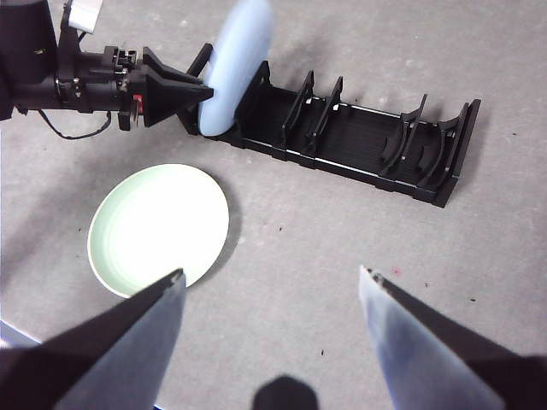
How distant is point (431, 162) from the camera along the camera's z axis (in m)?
0.513

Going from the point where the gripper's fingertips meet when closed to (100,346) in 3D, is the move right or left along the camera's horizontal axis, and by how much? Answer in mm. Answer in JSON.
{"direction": "left", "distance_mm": 38}

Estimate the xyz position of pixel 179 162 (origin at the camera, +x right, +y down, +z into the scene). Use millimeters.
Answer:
(-156, -64, 598)

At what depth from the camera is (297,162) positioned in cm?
56.5

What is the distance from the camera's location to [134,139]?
630 millimetres

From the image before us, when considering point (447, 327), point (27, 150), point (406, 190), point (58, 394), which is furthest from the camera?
point (27, 150)

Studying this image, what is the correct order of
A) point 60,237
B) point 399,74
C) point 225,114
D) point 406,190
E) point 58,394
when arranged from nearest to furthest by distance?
point 58,394 < point 225,114 < point 406,190 < point 60,237 < point 399,74

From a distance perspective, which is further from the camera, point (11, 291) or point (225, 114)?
point (11, 291)

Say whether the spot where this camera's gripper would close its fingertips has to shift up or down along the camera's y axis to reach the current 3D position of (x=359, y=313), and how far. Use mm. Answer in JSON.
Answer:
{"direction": "down", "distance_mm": 103}

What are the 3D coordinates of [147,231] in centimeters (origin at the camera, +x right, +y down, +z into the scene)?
(-19.0, 3.9, 55.3)

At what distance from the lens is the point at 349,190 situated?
536 mm

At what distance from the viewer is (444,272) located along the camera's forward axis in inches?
18.55

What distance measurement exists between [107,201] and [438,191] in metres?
0.455

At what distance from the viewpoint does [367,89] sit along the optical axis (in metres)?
0.605

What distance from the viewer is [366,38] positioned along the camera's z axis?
650 mm

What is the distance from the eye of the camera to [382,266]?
0.485 meters

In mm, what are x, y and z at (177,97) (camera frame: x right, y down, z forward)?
(-114, -117, 427)

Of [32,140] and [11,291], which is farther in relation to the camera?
[32,140]

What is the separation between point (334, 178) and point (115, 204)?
32.2 centimetres

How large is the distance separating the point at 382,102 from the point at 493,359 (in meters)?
0.561

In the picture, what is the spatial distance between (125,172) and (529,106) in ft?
1.986

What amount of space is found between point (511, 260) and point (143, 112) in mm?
460

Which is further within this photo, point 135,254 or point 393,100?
point 393,100

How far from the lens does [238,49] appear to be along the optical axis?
1.357 ft

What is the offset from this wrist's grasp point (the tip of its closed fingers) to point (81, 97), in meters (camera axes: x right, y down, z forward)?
(-0.200, -0.136, 0.266)

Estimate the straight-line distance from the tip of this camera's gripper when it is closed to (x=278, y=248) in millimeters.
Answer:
392

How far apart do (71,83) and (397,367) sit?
1.306 ft
